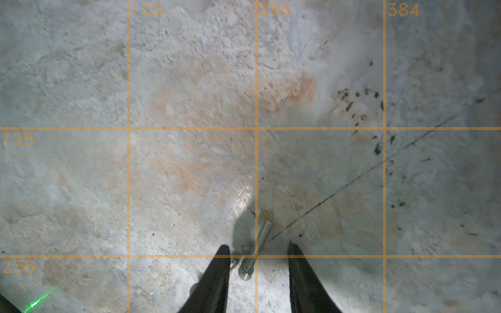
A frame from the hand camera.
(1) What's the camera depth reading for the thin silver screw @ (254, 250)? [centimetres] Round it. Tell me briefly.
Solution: Estimated at 10 centimetres.
